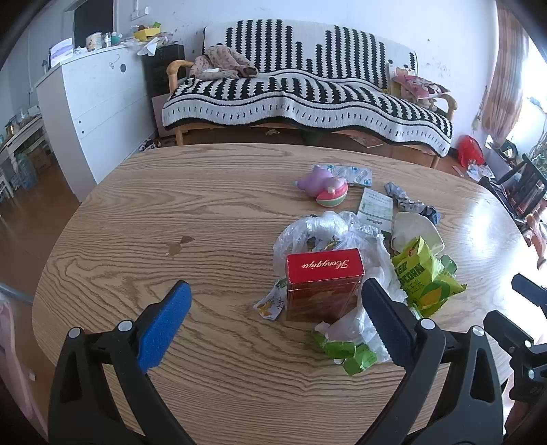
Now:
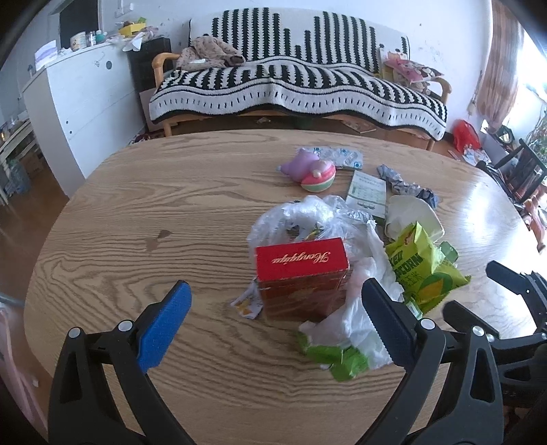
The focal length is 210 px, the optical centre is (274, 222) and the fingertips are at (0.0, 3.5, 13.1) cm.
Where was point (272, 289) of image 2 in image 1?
[299, 290]
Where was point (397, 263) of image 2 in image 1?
[401, 273]
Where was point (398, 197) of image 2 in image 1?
[403, 214]
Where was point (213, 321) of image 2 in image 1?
[235, 322]
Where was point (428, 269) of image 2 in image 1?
[428, 278]
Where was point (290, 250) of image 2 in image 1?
[316, 257]
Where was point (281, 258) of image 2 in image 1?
[309, 264]
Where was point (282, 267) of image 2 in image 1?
[310, 272]
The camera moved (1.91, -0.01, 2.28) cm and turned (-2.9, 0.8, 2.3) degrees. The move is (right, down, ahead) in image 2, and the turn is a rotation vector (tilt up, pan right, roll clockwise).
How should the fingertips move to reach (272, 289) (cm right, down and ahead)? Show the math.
Match in image 1: (299, 290)
Lens distortion: small
Without the rotation = (299, 290) rotated by (2.9, -0.8, -2.3) degrees = (298, 277)
Shift in x = 298 - 272 = 26 px
Pixels from centre = 298 - 274 = 24 px
Depth = (focal length · move right - pixels from centre · move ahead) / shift = (210 · 1.91 - 24 · 2.28) / 26 = (401.1 - 54.72) / 26 = 346.38 / 26 = 13.3 cm
Right of the camera ≈ -0.1 cm
Down from the camera ≈ 4.4 cm
From the fingertips = (right, down, depth) - fingertips = (-0.1, 4.4, 13.3) - (0.0, 3.5, 13.1) = (-0.1, 0.9, 0.2) cm
Would the fingertips close on that exact spot? yes
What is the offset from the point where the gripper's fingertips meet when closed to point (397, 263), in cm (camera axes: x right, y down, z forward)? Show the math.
Match in image 1: (401, 273)
Lens distortion: too large to triangulate
Depth by eye ≈ 16.9 cm
Right of the camera ≈ 11.4 cm
Down from the camera ≈ 3.9 cm
From the fingertips = (right, down, depth) - fingertips = (11.4, 3.9, 16.9) - (0.0, 3.5, 13.1) = (11.4, 0.4, 3.8) cm
Would the fingertips close on that exact spot? no
